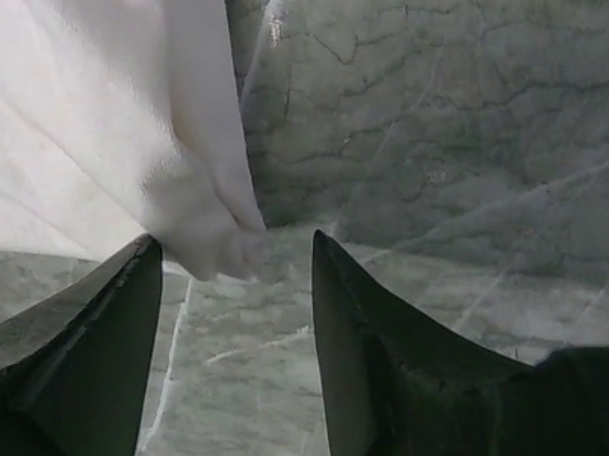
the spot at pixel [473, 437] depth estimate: 2 in
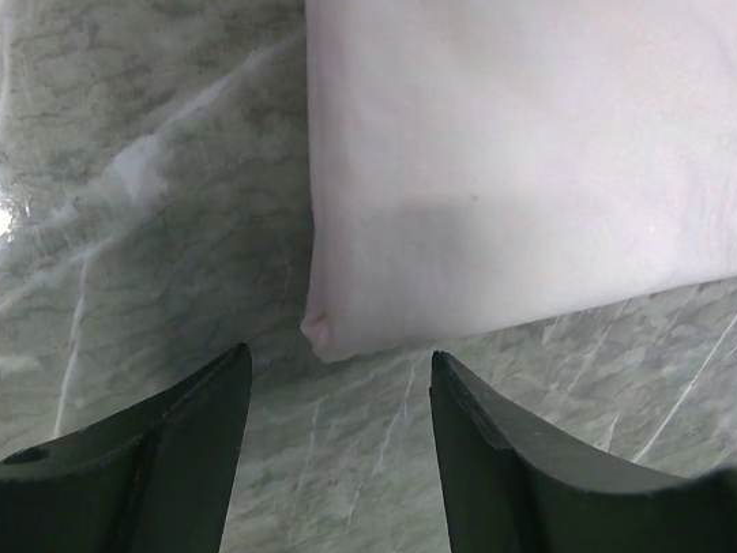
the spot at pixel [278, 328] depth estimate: 6 in
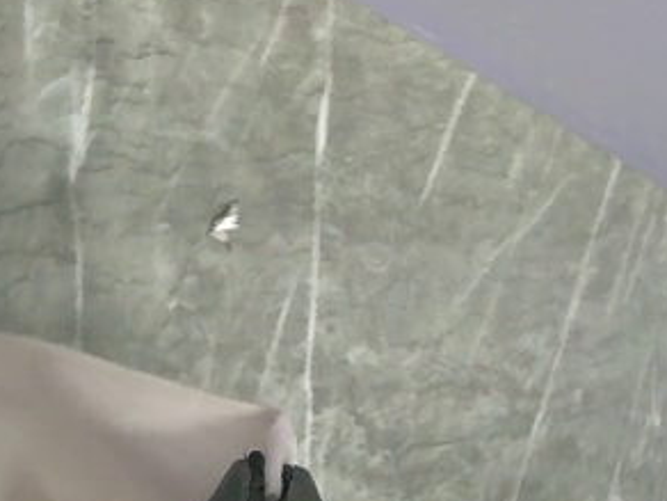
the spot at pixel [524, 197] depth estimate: 17 in
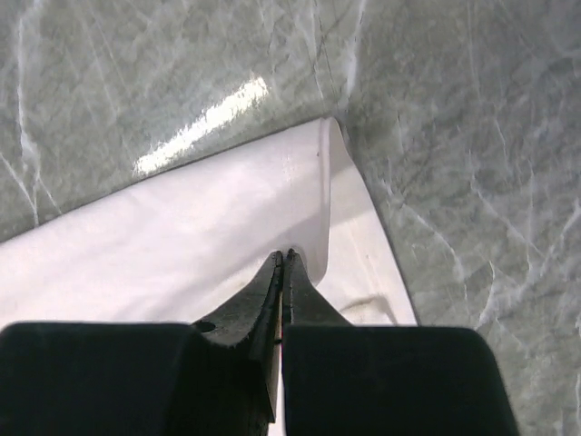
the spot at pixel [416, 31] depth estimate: 7 in
